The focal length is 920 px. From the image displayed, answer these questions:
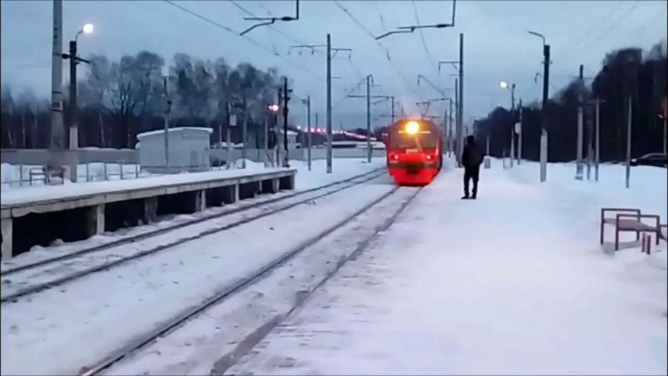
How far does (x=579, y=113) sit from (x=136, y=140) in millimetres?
26391

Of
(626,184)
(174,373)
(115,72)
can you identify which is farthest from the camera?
(115,72)

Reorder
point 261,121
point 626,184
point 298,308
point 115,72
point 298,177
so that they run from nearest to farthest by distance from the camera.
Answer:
point 298,308 < point 626,184 < point 115,72 < point 298,177 < point 261,121

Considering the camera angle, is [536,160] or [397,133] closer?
[397,133]

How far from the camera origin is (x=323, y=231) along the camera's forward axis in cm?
1831

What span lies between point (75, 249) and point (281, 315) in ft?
24.0

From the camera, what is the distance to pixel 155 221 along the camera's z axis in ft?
69.5

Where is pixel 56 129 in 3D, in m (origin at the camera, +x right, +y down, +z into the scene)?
(-3.28, -0.69, 10.83)

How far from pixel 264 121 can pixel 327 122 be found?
13.8m

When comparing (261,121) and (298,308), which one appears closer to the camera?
(298,308)

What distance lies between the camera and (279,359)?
6980 mm

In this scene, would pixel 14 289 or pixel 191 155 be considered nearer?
pixel 14 289

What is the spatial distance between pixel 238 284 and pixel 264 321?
95.1 inches

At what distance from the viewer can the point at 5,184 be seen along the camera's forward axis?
343cm

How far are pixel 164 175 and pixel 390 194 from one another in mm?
7734

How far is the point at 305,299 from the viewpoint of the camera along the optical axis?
9883mm

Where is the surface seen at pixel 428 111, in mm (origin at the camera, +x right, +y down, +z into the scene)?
(7194, -5807, 69625)

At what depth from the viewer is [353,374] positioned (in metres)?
6.41

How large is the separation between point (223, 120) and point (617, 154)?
22.7 m

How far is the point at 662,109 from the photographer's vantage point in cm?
642

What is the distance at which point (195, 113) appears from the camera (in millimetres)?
51125

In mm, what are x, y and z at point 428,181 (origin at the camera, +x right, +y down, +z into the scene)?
(3775, -239, 36531)

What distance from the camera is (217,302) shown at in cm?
992
